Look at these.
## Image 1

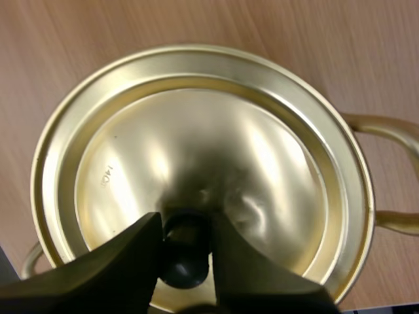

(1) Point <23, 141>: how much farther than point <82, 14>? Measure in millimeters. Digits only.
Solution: 44
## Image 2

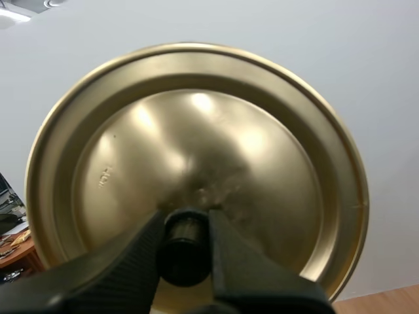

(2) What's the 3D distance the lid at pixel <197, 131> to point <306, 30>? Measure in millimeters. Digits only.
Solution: 376
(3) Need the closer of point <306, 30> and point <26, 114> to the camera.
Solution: point <306, 30>
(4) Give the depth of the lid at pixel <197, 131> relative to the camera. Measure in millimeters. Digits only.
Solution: 144
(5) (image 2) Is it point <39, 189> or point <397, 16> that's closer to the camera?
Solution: point <39, 189>
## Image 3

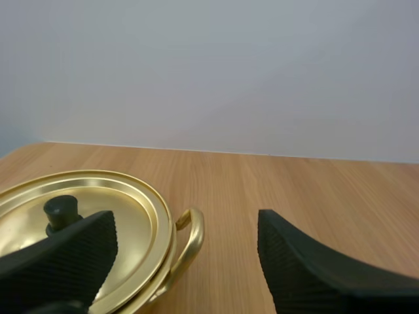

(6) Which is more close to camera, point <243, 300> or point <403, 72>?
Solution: point <243, 300>
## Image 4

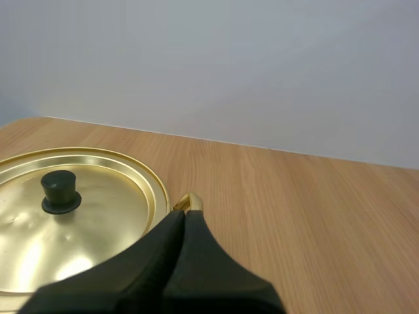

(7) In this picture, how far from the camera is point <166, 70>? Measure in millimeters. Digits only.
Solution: 429
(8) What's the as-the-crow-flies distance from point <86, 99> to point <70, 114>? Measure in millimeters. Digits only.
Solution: 50
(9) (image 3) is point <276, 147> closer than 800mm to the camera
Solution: yes
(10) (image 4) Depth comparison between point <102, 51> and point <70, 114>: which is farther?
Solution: point <70, 114>
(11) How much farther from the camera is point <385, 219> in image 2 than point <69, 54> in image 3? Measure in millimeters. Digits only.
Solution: 109
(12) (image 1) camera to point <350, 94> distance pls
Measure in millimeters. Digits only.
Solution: 171
